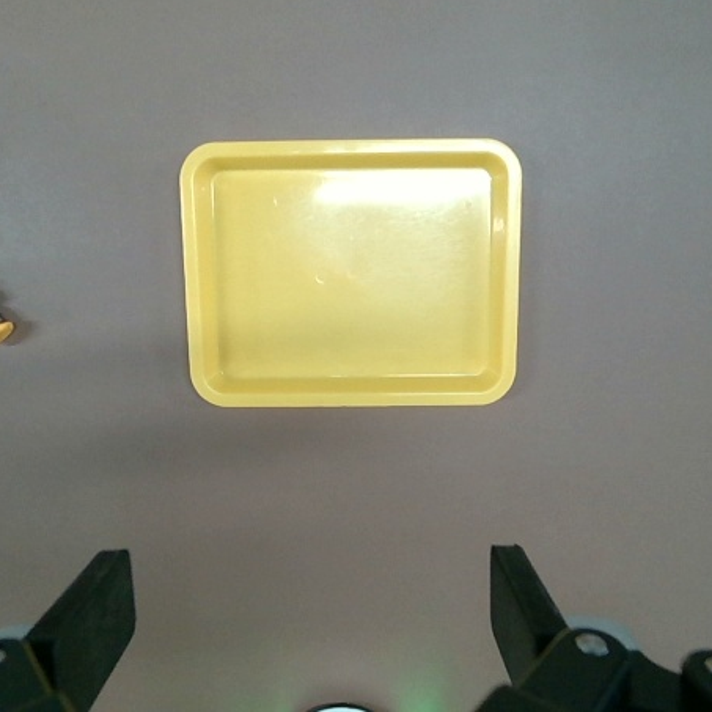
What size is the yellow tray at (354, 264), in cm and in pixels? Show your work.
True span ≈ 32.9 cm
Opposite edges: (186, 274), (518, 271)
Span in the image = √((518 − 186)² + (274 − 271)²) = 332 px
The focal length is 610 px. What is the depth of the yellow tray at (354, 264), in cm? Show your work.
Distance = focal length × true span / span in the image = 610 × 32.9 / 332 = 60.4 cm
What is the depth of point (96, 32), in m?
0.60
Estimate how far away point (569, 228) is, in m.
0.62
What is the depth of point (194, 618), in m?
0.70
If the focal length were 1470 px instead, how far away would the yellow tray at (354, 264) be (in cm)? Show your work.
Distance = focal length × true span / span in the image = 1470 × 32.9 / 332 = 145.7 cm
